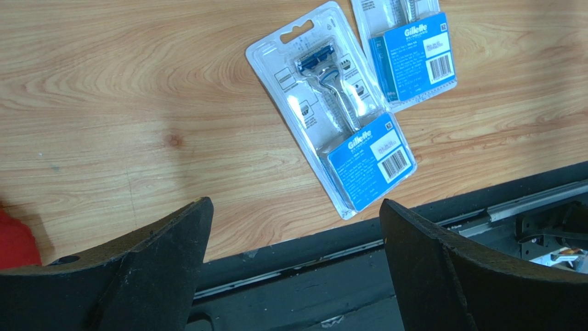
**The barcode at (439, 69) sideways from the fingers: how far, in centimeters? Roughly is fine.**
Around 15 centimeters right.

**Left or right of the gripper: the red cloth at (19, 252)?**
Left for the red cloth at (19, 252).

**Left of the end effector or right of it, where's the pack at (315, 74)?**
Right.

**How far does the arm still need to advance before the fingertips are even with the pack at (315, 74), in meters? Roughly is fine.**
0.16 meters.

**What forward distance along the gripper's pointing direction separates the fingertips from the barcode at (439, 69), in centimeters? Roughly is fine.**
20 centimeters ahead.

